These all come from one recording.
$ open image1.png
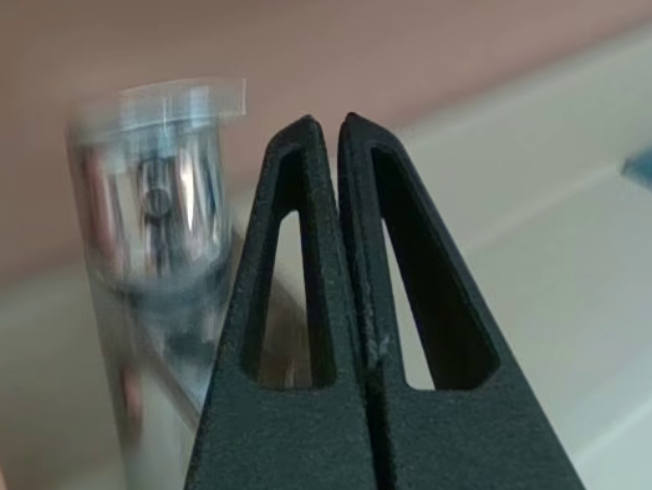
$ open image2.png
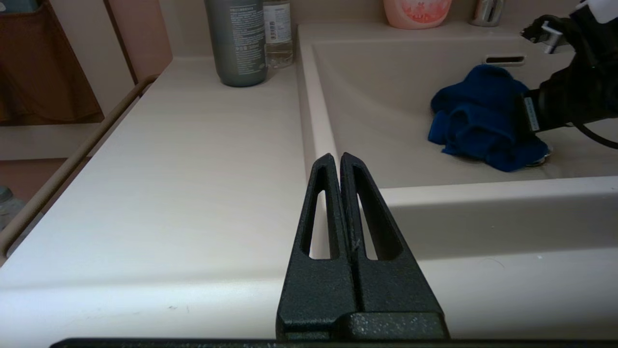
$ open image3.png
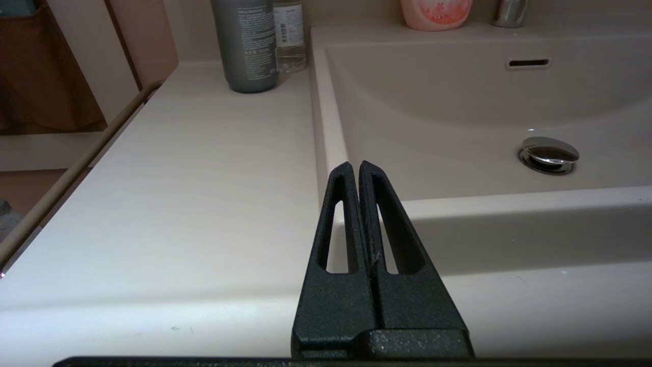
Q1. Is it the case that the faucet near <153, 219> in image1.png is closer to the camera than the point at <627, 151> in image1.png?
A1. Yep

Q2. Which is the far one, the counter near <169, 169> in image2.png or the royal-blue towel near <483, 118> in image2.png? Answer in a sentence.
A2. Given the counter near <169, 169> in image2.png and the royal-blue towel near <483, 118> in image2.png, the farther one from the lens is the royal-blue towel.

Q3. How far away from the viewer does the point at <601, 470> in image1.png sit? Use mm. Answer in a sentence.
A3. The camera's distance to the point at <601, 470> in image1.png comes out to 362 millimeters.

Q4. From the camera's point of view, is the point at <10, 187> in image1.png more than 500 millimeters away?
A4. Nope

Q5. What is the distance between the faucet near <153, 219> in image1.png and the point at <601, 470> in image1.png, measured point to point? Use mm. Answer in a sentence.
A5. The distance separating the faucet near <153, 219> in image1.png and the point at <601, 470> in image1.png is roughly 246 millimeters.

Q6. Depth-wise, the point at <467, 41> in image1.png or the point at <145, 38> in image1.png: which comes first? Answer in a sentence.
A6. Of the point at <467, 41> in image1.png and the point at <145, 38> in image1.png, nearest the camera position is the point at <145, 38> in image1.png.

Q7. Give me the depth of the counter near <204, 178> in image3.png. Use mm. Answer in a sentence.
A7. The scene depth at the counter near <204, 178> in image3.png is 314 millimeters.

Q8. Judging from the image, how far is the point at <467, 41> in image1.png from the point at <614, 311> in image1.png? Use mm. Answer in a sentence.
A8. The point at <614, 311> in image1.png lies at a distance from the point at <467, 41> in image1.png of about 146 millimeters.

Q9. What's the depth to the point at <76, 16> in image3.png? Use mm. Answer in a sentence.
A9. The distance between the lens and the point at <76, 16> in image3.png is 504 millimeters.

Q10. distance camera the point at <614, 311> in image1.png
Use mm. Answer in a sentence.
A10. The scene depth at the point at <614, 311> in image1.png is 399 millimeters.

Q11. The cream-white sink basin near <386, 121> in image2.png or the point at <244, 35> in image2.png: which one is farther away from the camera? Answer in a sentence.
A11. From the camera's viewpoint, the farther of the cream-white sink basin near <386, 121> in image2.png and the point at <244, 35> in image2.png is the cream-white sink basin near <386, 121> in image2.png.

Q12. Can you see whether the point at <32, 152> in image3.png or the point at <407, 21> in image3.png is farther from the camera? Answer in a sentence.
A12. Between the point at <32, 152> in image3.png and the point at <407, 21> in image3.png, the greater distance from the camera belongs to the point at <32, 152> in image3.png.

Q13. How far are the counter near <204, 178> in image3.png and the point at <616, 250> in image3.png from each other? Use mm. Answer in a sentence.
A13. The distance of the counter near <204, 178> in image3.png from the point at <616, 250> in image3.png is about 324 millimeters.

